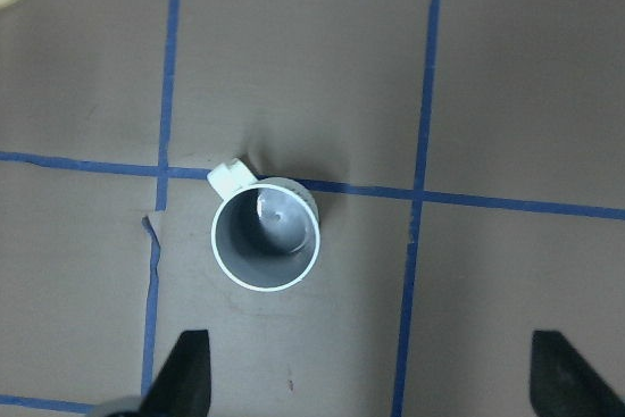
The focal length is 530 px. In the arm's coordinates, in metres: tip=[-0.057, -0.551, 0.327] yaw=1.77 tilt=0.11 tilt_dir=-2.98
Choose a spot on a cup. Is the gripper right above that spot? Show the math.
Cup: pixel (266, 226)
Going straight down, the gripper lands at: (340, 213)
Offset right in the image ≈ -0.071 m
Offset up in the image ≈ -0.012 m
Image right, in the arm's axes = (cos(yaw), sin(yaw)) = (cos(1.77), sin(1.77)) = (-0.198, 0.980)
Image up, in the arm's axes = (-sin(yaw), cos(yaw)) = (-0.980, -0.198)
Move = offset right × image right + offset up × image up = -0.071 × (-0.198, 0.980) + (-0.012) × (-0.980, -0.198) = (0.026, -0.067) m
Target = tip + move = (-0.057, -0.551) + (0.026, -0.067) = (-0.031, -0.618) m
Distance to move = √(0.026² + (-0.067)²) = 0.072 m
Lined up (within 0.02 m)? 0.072 ≥ 0.02, so no
